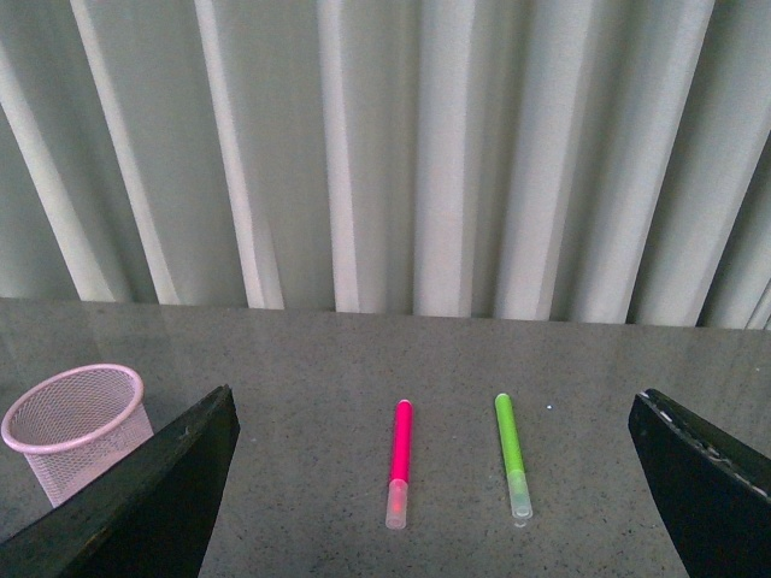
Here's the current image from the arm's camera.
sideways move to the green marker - right: 10.4 centimeters
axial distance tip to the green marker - 23.4 centimeters
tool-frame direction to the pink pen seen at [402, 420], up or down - down
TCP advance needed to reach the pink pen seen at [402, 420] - 25.9 centimeters
